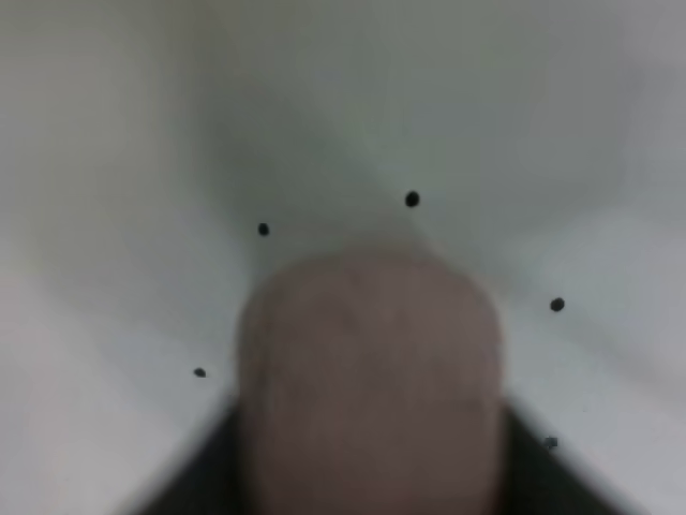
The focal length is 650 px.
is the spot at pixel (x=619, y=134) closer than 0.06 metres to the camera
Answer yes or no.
no
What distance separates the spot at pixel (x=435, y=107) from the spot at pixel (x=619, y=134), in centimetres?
Straight line: 3.9 centimetres.
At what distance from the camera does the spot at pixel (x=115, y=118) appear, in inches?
5.7 inches from the camera.
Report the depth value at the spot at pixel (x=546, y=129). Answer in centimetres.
Maybe 13.9 centimetres.
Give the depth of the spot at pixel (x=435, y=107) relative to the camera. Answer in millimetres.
That's 139 millimetres.
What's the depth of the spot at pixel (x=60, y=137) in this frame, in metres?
About 0.146 metres from the camera.
